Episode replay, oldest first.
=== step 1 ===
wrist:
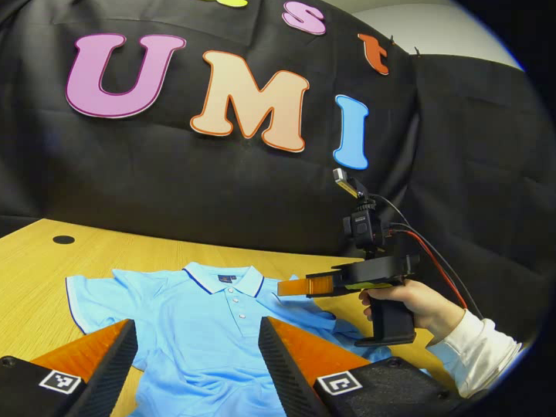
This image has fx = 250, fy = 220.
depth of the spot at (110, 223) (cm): 53.8
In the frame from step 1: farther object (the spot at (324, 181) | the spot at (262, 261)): spot at (324, 181)
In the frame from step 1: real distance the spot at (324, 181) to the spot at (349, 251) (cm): 31.1
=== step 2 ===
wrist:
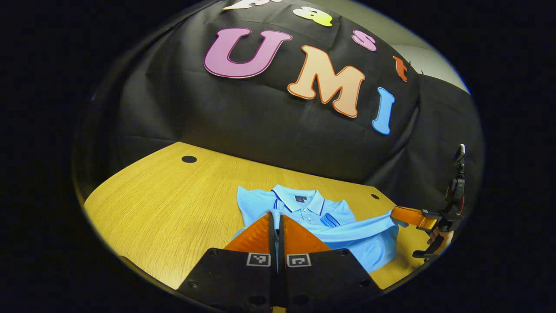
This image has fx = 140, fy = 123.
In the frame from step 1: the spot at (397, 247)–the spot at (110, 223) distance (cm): 92.6
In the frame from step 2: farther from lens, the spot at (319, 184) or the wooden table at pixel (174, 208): spot at (319, 184)
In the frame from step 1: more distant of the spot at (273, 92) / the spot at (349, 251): spot at (349, 251)
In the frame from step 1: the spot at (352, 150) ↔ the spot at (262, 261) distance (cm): 49.0
